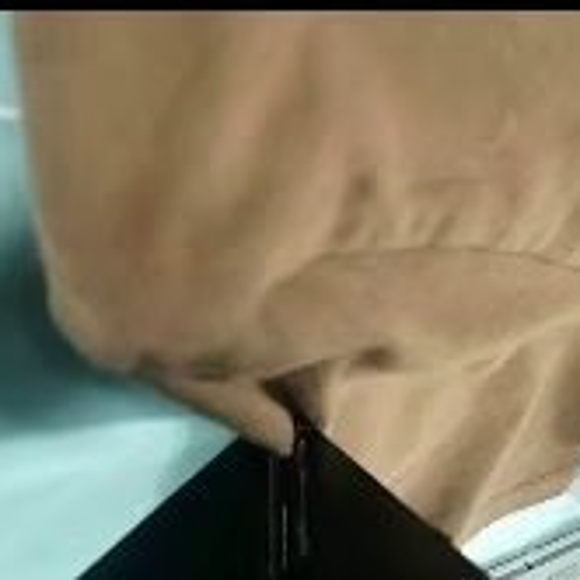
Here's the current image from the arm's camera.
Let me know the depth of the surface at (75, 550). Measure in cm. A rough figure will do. Depth: 17 cm.
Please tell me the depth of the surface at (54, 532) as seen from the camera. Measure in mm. That's 158 mm.
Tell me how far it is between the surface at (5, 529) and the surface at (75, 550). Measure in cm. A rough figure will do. I'd say 2 cm.
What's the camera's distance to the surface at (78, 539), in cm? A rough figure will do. Roughly 16 cm.
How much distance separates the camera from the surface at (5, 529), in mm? Depth: 150 mm.
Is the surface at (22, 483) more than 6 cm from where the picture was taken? Yes.
